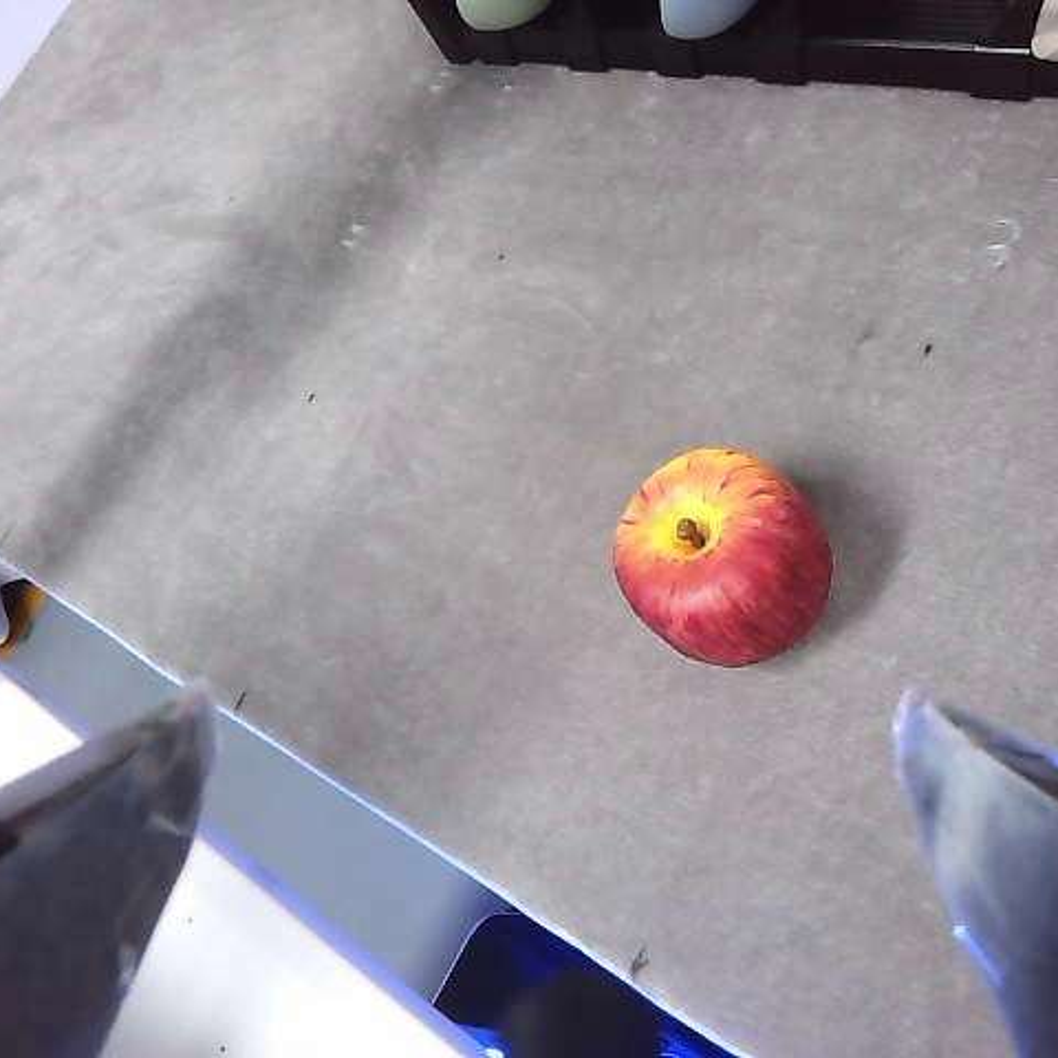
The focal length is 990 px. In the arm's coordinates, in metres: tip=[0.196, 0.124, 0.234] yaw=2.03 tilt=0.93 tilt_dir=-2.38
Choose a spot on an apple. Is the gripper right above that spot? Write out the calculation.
Apple: pixel (724, 558)
Going straight down, the gripper lands at: (823, 931)
Offset right in the picture ≈ -0.008 m
Offset up in the picture ≈ 0.102 m
Picture right, in the arm's axes = (cos(yaw), sin(yaw)) = (cos(2.03), sin(2.03)) = (-0.443, 0.896)
Picture up, in the arm's axes = (-sin(yaw), cos(yaw)) = (-0.896, -0.443)
Move = offset right · picture right + offset up · picture up = -0.008 · (-0.443, 0.896) + 0.102 · (-0.896, -0.443) = (-0.088, -0.052) m
Goal = tip + move = (0.196, 0.124) + (-0.088, -0.052) = (0.108, 0.072) m
Length of the move = √((-0.088)² + (-0.052)²) = 0.102 m
Lined up (within 0.02 m)? 0.102 ≥ 0.02, so no
